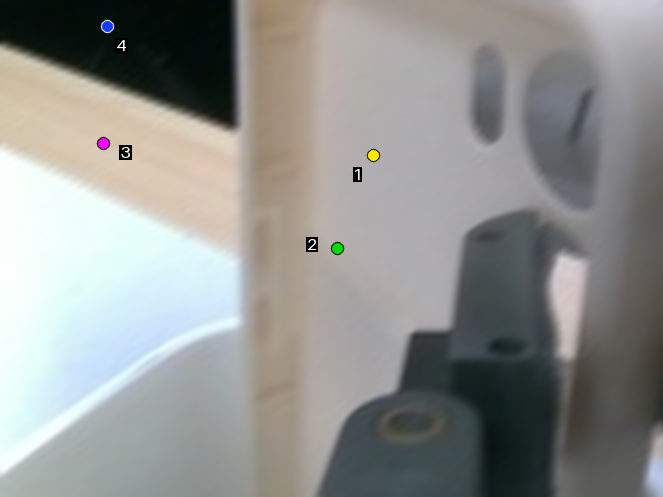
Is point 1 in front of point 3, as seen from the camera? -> Yes.
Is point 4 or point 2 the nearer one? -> Point 2.
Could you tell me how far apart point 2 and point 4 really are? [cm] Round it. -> 157 centimeters.
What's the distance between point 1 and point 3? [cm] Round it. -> 40 centimeters.
